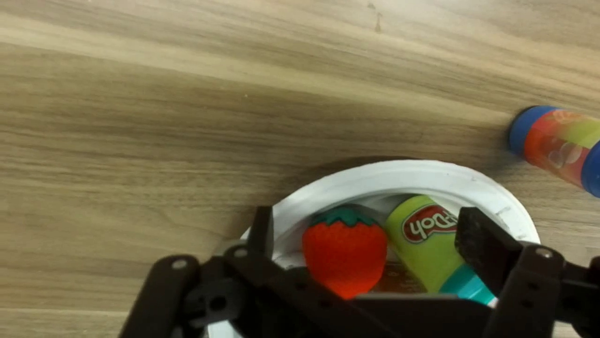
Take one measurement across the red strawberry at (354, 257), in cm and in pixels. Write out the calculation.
True size ≈ 4.2 cm
Endpoints: (304, 260), (386, 256)
Size in pixels = sqrt((386 - 304)^2 + (260 - 256)^2) = 82 px
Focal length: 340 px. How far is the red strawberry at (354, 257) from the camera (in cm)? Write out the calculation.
Depth = focal length * true size / size in pixels = 340 * 4.2 / 82 = 17.4 cm
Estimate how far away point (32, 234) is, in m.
0.187
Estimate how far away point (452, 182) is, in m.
0.187
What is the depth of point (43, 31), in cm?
15.1
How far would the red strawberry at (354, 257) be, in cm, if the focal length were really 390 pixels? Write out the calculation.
Depth = focal length * true size / size in pixels = 390 * 4.2 / 82 = 20.0 cm
